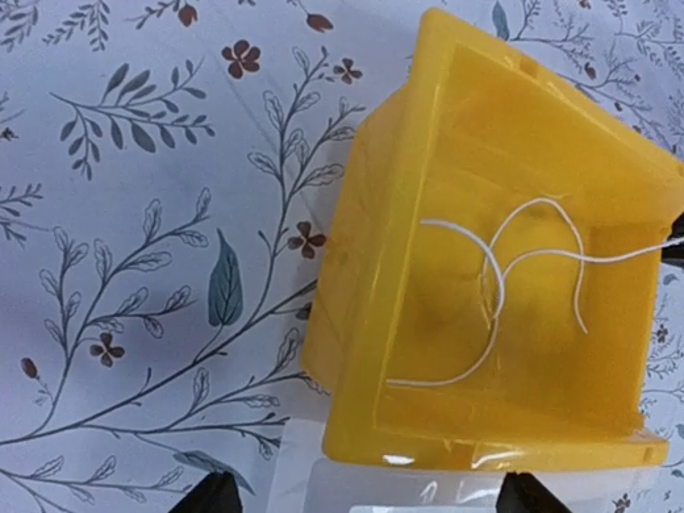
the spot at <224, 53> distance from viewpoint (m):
0.167
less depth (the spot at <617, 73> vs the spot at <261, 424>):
spot at <261, 424>
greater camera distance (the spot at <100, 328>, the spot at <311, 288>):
spot at <311, 288>
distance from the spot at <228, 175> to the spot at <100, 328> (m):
0.075
